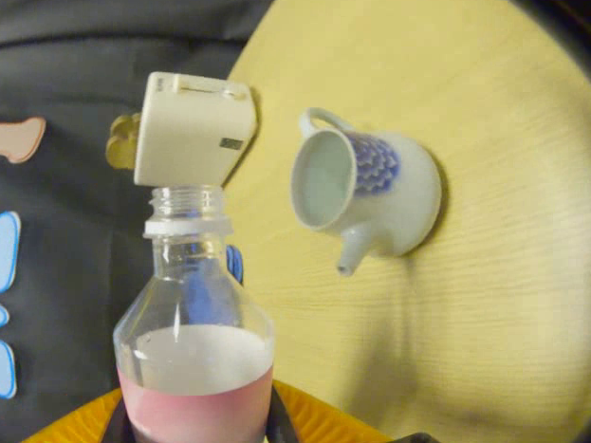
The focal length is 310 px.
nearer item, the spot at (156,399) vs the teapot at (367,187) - The spot at (156,399).
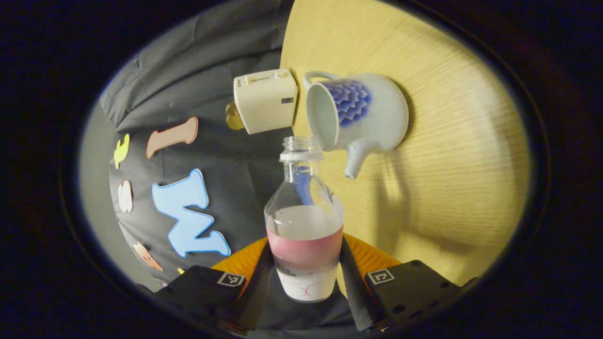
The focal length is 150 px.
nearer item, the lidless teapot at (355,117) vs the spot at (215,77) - The lidless teapot at (355,117).
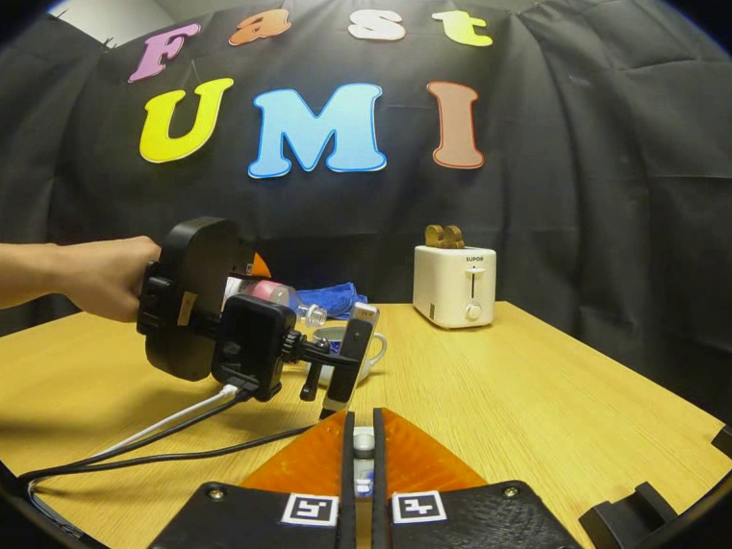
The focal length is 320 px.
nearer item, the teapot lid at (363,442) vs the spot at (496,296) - The teapot lid at (363,442).
